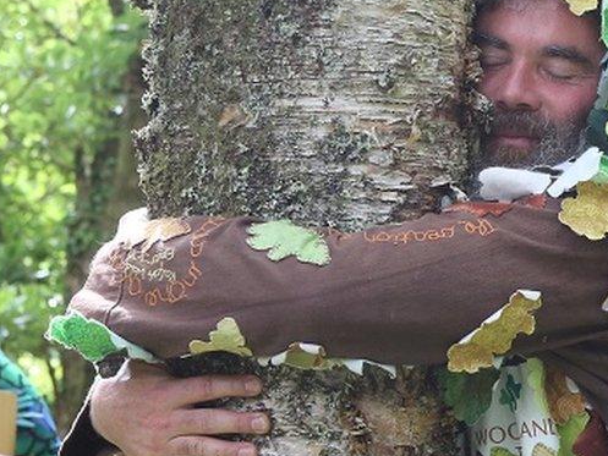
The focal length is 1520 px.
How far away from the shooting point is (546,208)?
2123mm

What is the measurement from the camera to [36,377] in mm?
8440

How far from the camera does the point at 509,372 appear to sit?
2291mm

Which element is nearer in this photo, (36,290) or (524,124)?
(524,124)

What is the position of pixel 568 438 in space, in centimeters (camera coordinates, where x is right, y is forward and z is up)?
(39, 227, -31)

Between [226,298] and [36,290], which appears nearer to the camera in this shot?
[226,298]

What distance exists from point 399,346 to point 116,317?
0.40 m

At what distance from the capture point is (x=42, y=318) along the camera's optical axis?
21.9 ft

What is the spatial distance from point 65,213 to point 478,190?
5.94 meters

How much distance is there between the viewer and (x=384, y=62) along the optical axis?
7.26 ft

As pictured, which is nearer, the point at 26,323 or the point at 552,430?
the point at 552,430

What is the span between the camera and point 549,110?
7.85ft

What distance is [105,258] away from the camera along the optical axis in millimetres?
2261

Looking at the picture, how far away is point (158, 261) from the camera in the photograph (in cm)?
214

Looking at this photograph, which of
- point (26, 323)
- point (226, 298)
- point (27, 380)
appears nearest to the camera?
point (226, 298)

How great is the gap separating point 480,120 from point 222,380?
58 cm

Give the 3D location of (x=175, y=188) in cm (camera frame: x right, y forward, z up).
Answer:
(-19, 230, 6)

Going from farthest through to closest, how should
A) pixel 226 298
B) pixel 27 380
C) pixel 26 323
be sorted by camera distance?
pixel 26 323
pixel 27 380
pixel 226 298

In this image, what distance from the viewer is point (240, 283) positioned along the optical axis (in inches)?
81.3

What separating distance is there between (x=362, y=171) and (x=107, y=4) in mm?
6061

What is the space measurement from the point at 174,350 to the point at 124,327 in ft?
0.26

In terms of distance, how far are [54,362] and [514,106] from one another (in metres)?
5.81

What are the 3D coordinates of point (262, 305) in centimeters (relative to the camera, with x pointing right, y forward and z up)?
(-6, 205, -10)
